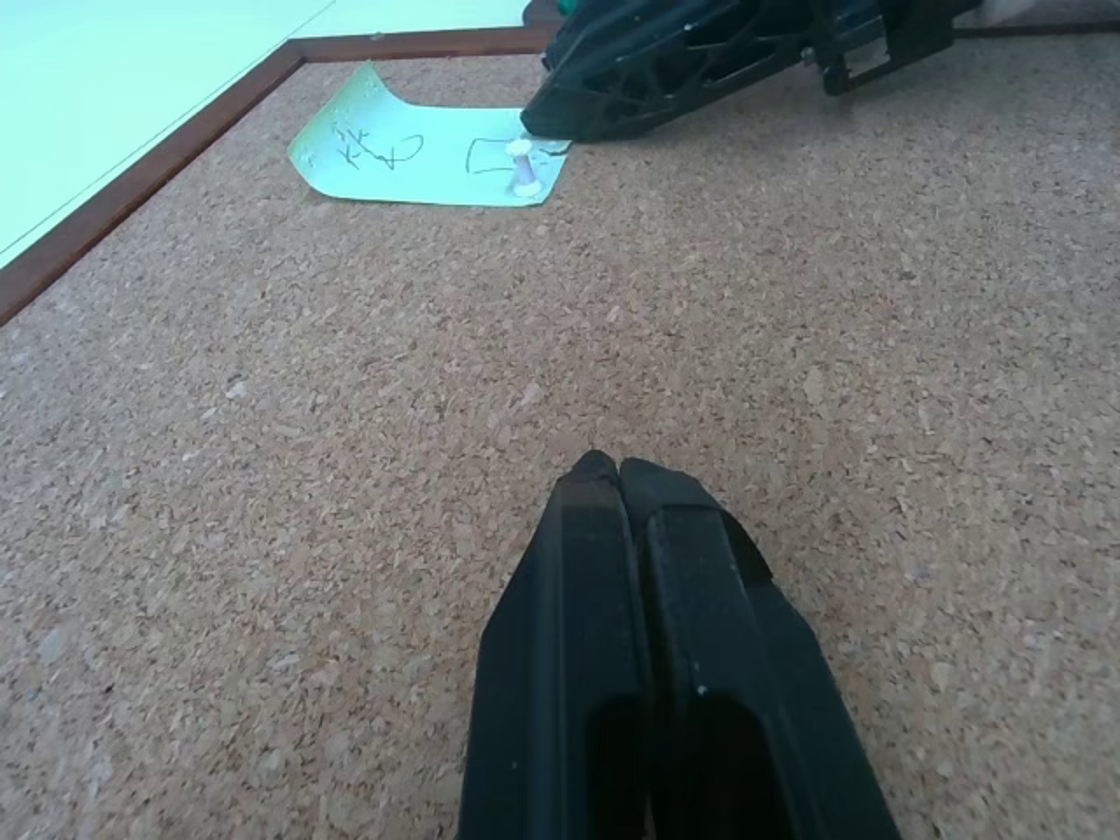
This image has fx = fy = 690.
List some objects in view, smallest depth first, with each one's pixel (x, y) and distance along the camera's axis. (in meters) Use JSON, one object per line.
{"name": "cork board", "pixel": [277, 455], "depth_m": 0.124}
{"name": "white push pin", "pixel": [525, 184], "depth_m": 0.172}
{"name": "green paper note", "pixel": [366, 142], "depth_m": 0.196}

